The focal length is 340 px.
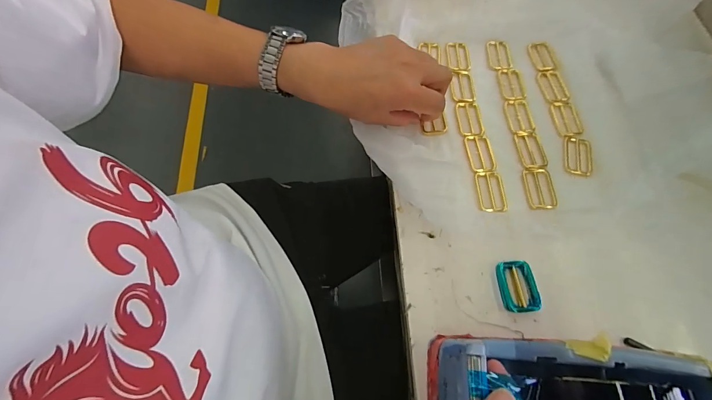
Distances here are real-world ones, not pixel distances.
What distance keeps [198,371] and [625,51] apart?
561 millimetres

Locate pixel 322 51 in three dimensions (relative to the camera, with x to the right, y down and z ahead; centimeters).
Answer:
(-3.6, -15.8, 36.6)

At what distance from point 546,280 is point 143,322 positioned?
1.166 feet

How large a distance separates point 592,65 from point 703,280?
282 mm

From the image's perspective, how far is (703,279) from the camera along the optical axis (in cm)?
38.2

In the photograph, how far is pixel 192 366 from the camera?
9.04 inches

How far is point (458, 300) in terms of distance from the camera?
34.9 centimetres

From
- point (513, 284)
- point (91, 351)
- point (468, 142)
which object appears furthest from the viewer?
point (468, 142)

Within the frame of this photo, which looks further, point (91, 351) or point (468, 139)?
point (468, 139)

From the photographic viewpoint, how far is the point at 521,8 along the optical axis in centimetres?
49.1

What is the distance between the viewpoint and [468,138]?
0.424 m

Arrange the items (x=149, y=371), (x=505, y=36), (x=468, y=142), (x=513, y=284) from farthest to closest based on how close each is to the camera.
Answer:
1. (x=505, y=36)
2. (x=468, y=142)
3. (x=513, y=284)
4. (x=149, y=371)

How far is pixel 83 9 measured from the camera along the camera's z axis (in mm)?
293

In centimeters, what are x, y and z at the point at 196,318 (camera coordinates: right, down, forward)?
(-11.5, 8.6, 24.9)

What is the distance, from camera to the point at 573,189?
391 millimetres

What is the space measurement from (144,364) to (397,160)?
0.257 metres

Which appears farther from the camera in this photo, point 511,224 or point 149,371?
point 511,224

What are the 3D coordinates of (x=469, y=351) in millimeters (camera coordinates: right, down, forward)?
(82, 109, 248)

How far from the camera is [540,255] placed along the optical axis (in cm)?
35.9

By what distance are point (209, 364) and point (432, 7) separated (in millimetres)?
513

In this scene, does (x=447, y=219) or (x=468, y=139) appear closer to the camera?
(x=447, y=219)

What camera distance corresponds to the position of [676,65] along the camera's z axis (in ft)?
1.310

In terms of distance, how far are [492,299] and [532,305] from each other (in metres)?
0.036
